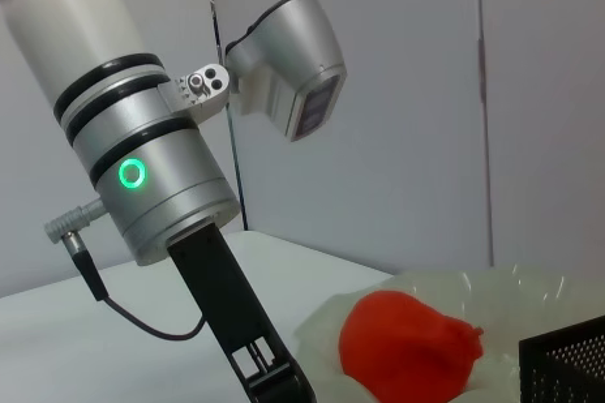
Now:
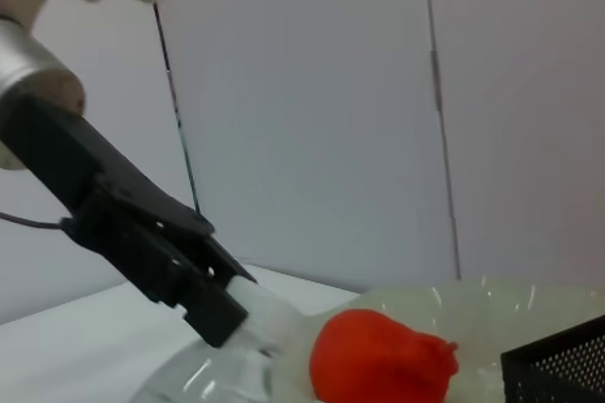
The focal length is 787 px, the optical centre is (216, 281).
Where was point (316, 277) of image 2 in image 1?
[350, 255]
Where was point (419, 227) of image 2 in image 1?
[454, 213]
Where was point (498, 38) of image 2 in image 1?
[544, 33]
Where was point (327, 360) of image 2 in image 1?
[357, 338]
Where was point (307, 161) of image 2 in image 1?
[348, 141]
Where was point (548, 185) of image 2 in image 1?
[583, 180]
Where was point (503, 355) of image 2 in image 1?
[522, 342]
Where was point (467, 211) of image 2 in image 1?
[503, 201]
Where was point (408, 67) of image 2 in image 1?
[454, 55]
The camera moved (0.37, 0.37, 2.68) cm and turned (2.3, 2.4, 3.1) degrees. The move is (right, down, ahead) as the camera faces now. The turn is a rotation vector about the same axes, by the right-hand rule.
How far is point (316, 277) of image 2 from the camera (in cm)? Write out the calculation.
In image 1: (350, 255)
Lens distortion: small
Without the rotation = (350, 255) rotated by (-2.3, -2.4, -3.1) degrees = (315, 280)
Disparity in y = 280 - 277 = 3 px, too small to triangulate
Depth by eye ≈ 81.0 cm
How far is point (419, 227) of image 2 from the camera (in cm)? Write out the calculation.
In image 1: (454, 213)
Lens distortion: small
Without the rotation = (454, 213) rotated by (-2.3, -2.4, -3.1) degrees = (415, 234)
Disparity in y = 234 - 227 = 7 px, too small to triangulate
Depth by eye ≈ 66.2 cm
